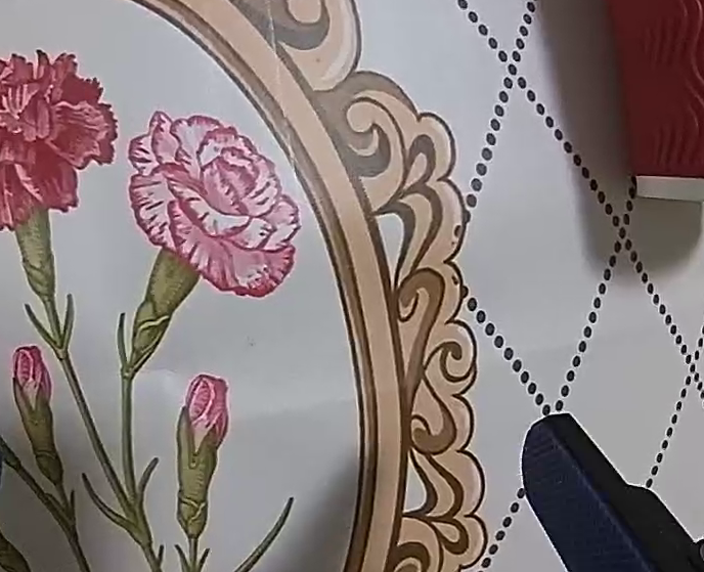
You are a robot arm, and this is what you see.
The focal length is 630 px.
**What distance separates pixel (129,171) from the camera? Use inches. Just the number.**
5.5

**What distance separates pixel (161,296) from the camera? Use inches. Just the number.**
5.7

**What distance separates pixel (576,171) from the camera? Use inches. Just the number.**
7.2

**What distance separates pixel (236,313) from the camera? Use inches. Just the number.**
5.9

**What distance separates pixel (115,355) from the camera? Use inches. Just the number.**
5.6

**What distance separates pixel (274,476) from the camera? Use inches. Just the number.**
6.1

